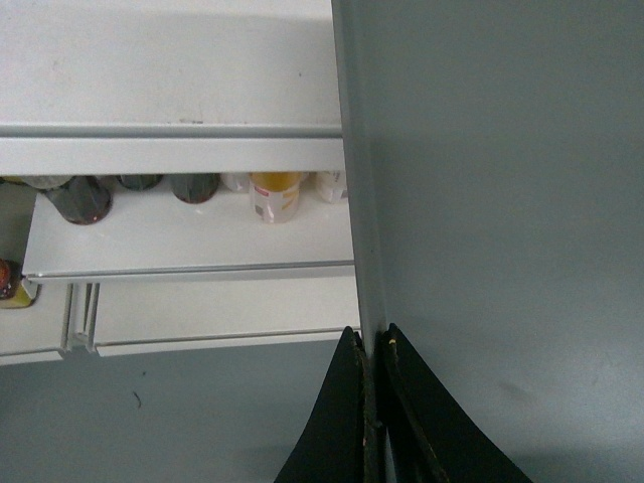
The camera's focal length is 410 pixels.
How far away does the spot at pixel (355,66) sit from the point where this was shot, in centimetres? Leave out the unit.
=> 12.2
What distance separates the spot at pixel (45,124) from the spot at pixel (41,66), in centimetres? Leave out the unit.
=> 4.9
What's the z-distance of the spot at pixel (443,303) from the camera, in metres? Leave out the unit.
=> 0.108
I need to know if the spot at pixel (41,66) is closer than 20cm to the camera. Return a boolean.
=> False
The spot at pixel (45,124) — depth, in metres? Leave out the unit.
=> 0.263
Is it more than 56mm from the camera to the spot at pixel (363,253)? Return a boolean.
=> True
